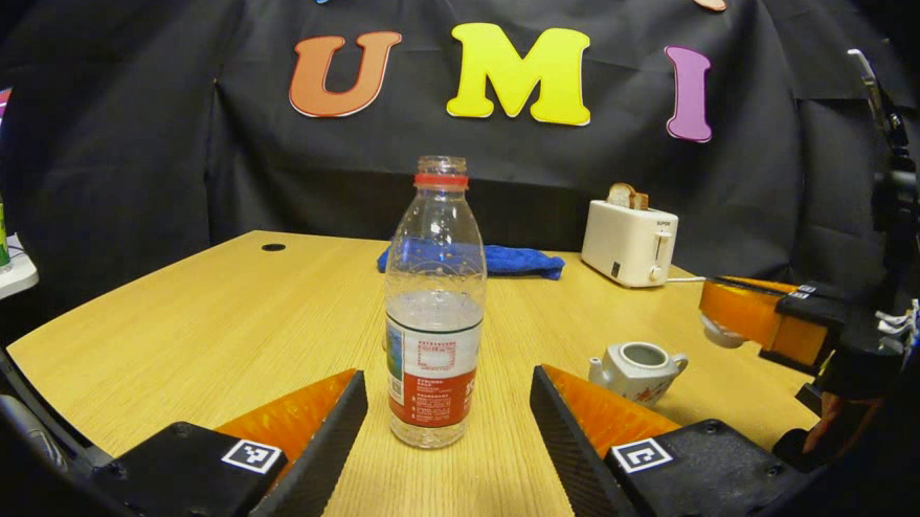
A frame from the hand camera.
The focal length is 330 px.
Input: If the image were flipped left-to-right, on which side of the white toaster would the bottle near (x=438, y=255) be, left or right? Answer in JSON.
Output: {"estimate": "right"}
Input: For a person standing where the camera is and facing the same way, which hand, right or left, is farther from the white toaster? Answer in JSON.
Output: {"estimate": "left"}
Input: Would the bottle near (x=438, y=255) take up more of the picture if it were relocated to the white toaster's position? Answer in JSON.
Output: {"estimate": "no"}
